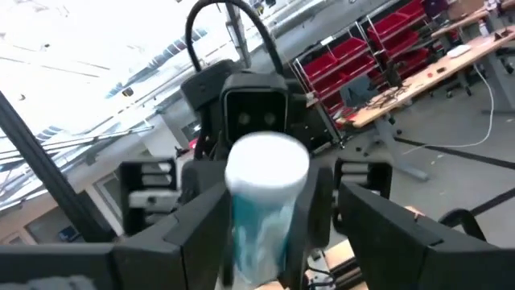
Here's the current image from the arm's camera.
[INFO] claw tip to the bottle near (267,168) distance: 3.1cm.
